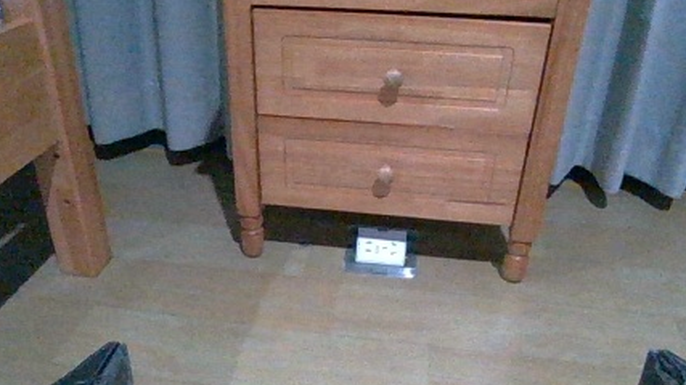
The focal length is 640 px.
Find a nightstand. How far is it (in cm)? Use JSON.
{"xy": [402, 50], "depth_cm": 83.2}
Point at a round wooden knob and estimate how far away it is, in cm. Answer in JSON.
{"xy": [384, 178], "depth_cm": 93.1}
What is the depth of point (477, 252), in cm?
106.4
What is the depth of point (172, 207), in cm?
117.3
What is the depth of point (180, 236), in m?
1.094
